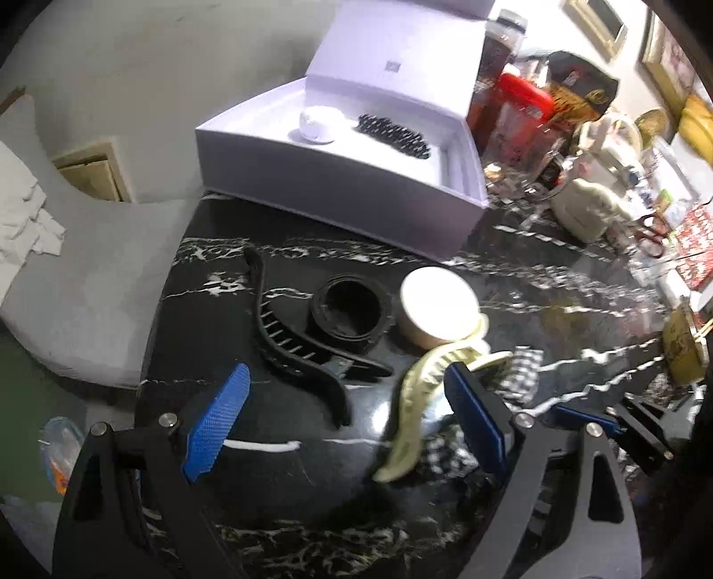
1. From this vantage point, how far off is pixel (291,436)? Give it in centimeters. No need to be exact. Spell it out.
twelve centimetres
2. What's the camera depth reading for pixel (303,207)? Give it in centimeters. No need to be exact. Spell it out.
twenty centimetres
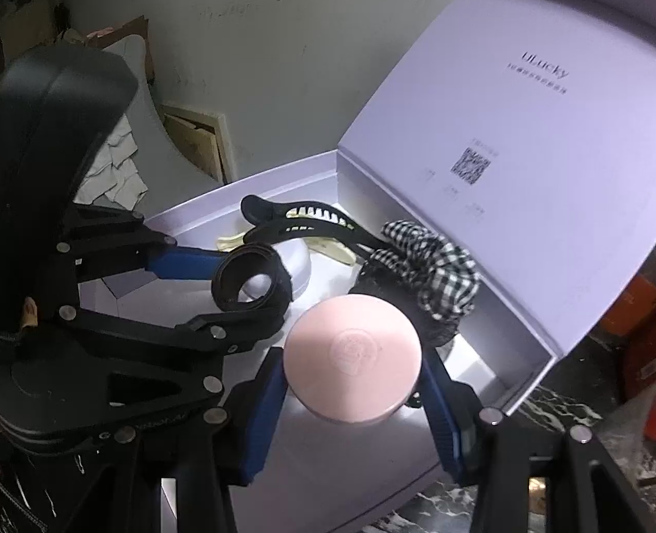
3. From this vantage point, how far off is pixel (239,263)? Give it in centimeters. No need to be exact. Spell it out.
eighteen centimetres
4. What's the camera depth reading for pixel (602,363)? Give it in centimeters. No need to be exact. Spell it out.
seventeen centimetres
